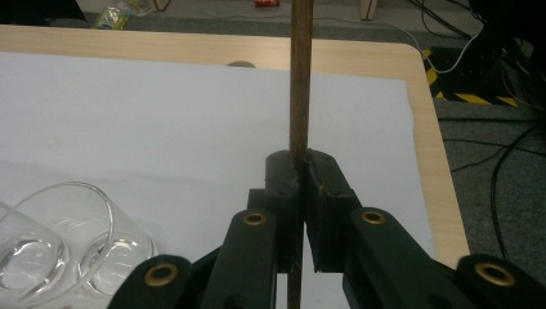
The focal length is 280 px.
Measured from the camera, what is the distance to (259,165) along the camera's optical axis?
278 millimetres

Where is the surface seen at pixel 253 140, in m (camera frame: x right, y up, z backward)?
(-0.021, 0.015, -0.294)

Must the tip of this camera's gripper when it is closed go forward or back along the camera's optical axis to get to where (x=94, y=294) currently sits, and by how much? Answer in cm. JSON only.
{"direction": "forward", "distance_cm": 5.2}

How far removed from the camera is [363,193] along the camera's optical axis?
25.9cm

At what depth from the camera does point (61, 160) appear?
29.0cm

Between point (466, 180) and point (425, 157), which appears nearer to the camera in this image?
point (425, 157)

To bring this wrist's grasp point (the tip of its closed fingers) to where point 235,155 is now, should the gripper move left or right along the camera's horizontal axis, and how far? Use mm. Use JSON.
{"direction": "left", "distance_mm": 48}

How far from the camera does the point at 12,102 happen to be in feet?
1.114

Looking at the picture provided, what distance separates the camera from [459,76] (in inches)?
49.71

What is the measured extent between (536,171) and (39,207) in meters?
1.369

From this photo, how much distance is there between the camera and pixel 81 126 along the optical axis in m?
0.314

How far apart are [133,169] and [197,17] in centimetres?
158.2

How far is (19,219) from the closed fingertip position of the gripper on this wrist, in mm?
183

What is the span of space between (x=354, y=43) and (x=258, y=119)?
21.2 centimetres

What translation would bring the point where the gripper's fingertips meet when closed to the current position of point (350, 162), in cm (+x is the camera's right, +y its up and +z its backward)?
(6.8, -0.1, -16.4)

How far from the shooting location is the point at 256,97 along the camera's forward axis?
32.8cm

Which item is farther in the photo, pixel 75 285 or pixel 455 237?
pixel 455 237

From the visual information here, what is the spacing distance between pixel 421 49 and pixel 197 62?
53.65 inches

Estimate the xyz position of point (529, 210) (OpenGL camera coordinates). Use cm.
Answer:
(84.8, -18.3, -91.8)

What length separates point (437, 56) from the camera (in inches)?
53.03

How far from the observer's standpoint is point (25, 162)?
0.950 ft

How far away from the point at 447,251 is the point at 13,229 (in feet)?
1.070

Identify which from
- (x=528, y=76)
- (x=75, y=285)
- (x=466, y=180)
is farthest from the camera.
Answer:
(x=528, y=76)

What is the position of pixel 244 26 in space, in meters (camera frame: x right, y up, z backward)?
(-0.161, 0.713, -1.544)

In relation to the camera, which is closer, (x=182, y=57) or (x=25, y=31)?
(x=182, y=57)

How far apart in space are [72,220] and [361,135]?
10.36 inches

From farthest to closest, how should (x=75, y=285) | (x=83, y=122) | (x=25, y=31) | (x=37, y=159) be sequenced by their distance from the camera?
1. (x=25, y=31)
2. (x=83, y=122)
3. (x=37, y=159)
4. (x=75, y=285)
